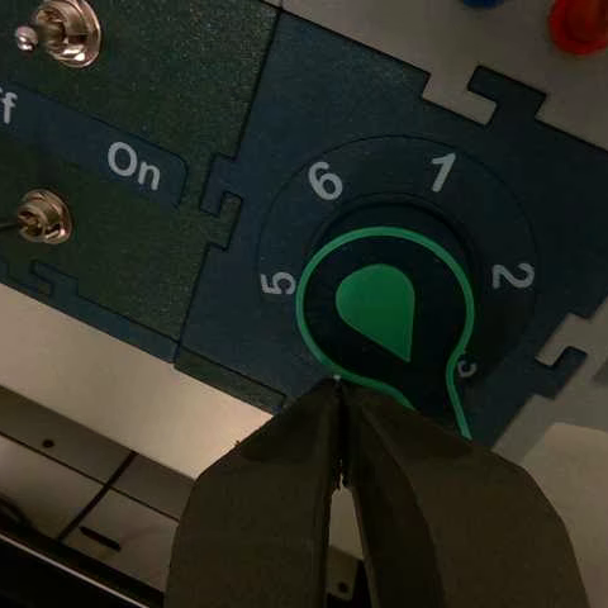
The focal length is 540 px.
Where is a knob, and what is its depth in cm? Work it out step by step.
Pixel: (386, 318)
Edges: (297, 314), (474, 325)
Span in the image = sqrt((474 - 297)^2 + (325 - 314)^2) = 177 px
True span ≈ 4.1 cm
Depth = focal length * true span / span in the image = 540 * 4.1 / 177 = 12.5 cm
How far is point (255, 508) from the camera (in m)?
0.075
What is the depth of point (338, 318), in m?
0.127
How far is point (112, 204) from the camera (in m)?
0.152
